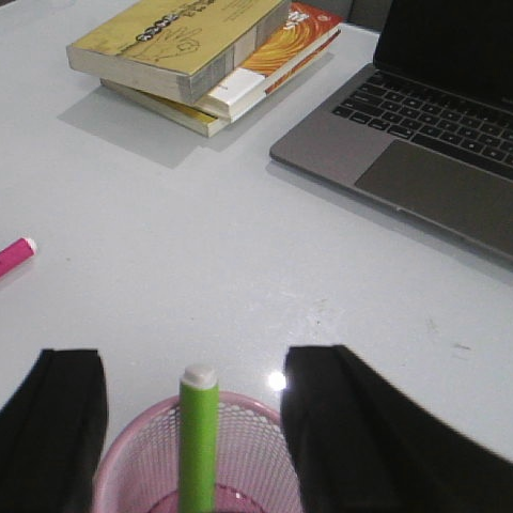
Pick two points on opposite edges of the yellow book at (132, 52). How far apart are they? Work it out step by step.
Physical size ≈ 18.0 cm
Endpoints: (67, 52), (252, 52)
Apparent size = 252 - 67 = 185 px
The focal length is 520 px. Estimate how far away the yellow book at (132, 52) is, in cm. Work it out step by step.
Distance from the camera = focal length · physical size / apparent size = 520 · 18.0 / 185 = 50.6 cm
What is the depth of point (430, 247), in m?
0.403
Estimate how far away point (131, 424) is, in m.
0.209
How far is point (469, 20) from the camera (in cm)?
49.8
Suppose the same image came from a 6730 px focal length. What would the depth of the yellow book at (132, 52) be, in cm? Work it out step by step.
Distance from the camera = focal length · physical size / apparent size = 6730 · 18.0 / 185 = 654.8 cm
